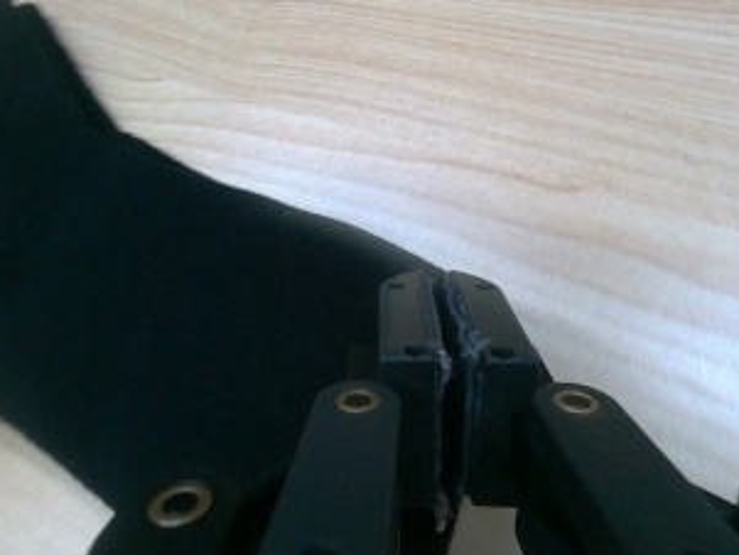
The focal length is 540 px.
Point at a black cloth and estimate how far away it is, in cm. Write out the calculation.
Location: (136, 303)
Edge pixels: (3, 416), (169, 160)
Apparent size = sqrt((169 - 3)^2 + (416 - 160)^2) = 305 px
True size ≈ 9.3 cm
Distance = focal length * true size / apparent size = 540 * 9.3 / 305 = 16.5 cm
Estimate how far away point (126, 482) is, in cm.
12.9
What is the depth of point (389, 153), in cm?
17.2
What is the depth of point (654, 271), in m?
0.143
